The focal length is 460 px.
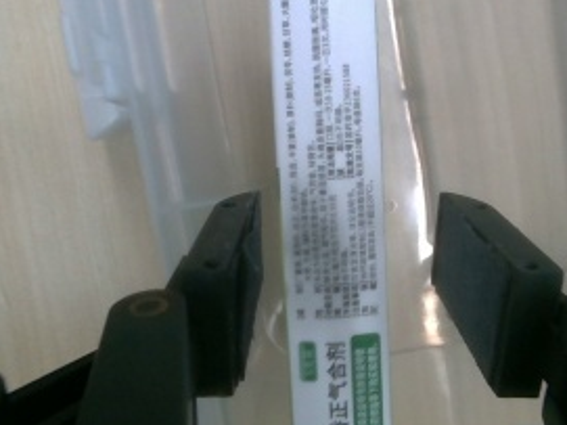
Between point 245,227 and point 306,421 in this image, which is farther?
point 306,421

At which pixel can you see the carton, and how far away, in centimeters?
(331,103), 11.4 centimeters

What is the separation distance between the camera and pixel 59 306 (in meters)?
0.230

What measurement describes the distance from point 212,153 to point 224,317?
14.9cm

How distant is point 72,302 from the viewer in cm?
22.9

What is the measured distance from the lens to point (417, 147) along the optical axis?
211 millimetres

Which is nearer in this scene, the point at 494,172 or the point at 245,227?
the point at 245,227

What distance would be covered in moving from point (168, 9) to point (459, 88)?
13.9cm

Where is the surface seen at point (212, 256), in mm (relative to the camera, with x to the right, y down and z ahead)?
(-12, 7, 78)

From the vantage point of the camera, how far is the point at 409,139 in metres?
0.210

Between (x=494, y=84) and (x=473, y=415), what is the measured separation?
0.164 m

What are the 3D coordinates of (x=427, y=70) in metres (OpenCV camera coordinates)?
(0.067, -0.066, 0.205)

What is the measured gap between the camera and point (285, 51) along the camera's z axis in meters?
0.113

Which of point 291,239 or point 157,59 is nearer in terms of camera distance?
point 291,239

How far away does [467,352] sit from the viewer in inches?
8.82

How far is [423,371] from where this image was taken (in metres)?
0.226

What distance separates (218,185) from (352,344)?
0.118m

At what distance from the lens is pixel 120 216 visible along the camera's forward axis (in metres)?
0.222
